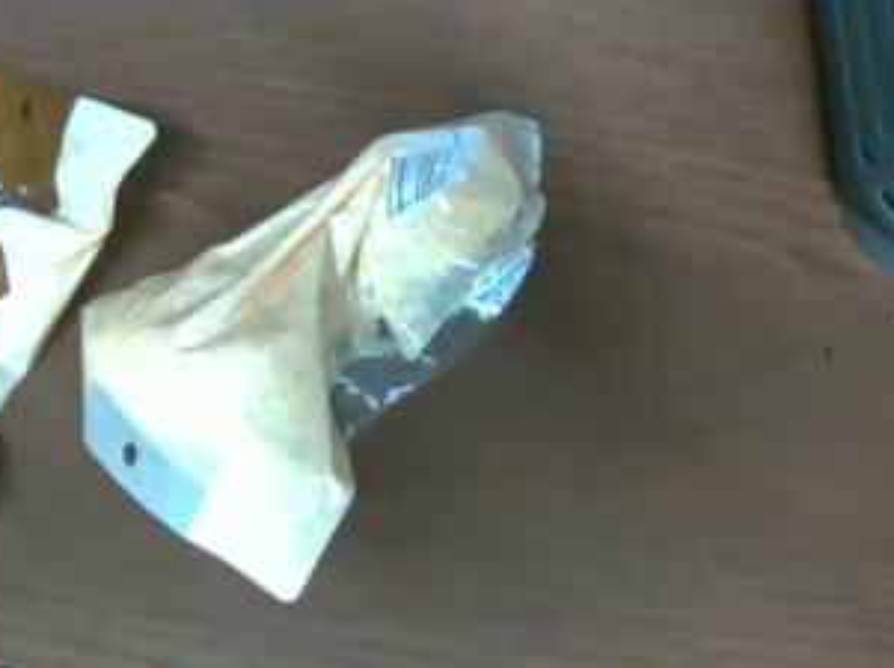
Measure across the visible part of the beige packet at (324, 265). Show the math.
Real size: about 16.9 cm
Opposite edges: (150, 509), (420, 132)
Size in the image = sqrt((420 - 150)^2 + (509 - 132)^2) = 464 px
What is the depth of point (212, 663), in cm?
34.0
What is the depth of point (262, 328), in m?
0.320
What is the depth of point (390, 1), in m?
0.437
